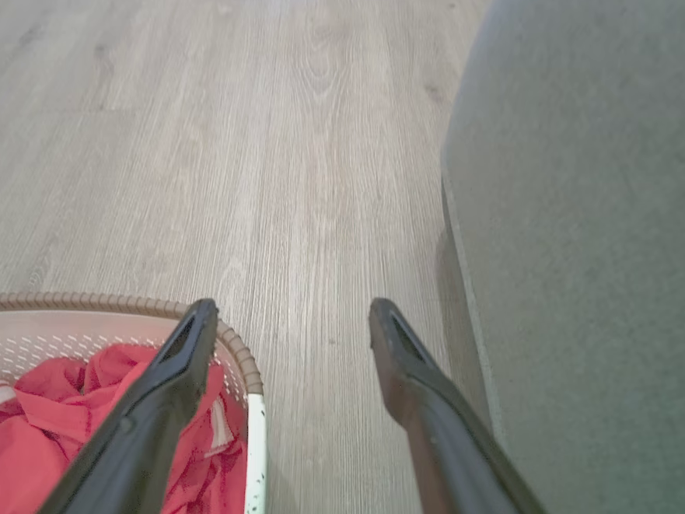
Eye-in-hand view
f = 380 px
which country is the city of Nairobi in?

Nairobi is in Kenya.

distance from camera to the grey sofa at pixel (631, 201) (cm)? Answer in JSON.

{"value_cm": 16}

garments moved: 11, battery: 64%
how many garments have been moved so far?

11 garments have been moved.

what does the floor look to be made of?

It looks like wood or wood-effect planks.

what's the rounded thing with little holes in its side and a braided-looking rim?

a laundry-style basket

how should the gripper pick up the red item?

pinch a loose fold, lift slowly

